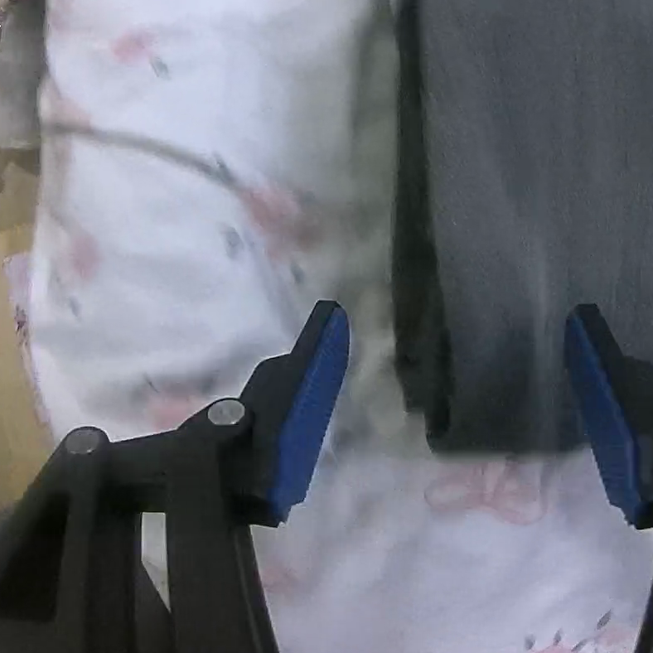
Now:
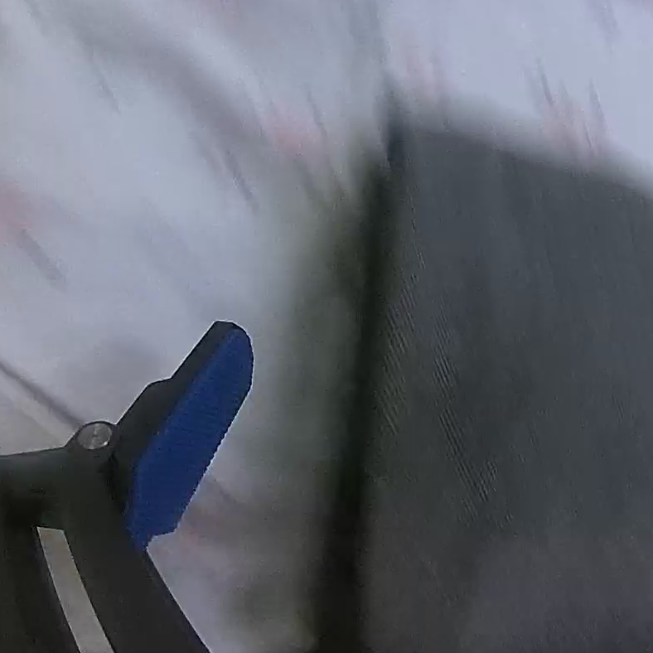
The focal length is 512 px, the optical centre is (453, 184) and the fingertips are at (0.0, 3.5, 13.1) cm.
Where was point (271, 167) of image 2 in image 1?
out of view
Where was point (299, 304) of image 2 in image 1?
[356, 58]
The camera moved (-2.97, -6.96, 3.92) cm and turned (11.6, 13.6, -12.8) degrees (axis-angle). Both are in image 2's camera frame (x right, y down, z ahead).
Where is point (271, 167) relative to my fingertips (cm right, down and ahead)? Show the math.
Match in image 1: out of view, so can't triangulate
Depth by eye ≈ 17.6 cm
Right of the camera ≈ -6.6 cm
Down from the camera ≈ -0.6 cm
From the fingertips = (right, down, depth) - fingertips = (-6.6, -0.6, 17.6) - (0.0, 3.5, 13.1) = (-6.6, -4.1, 4.5) cm
Is that point where the fingertips would close? no
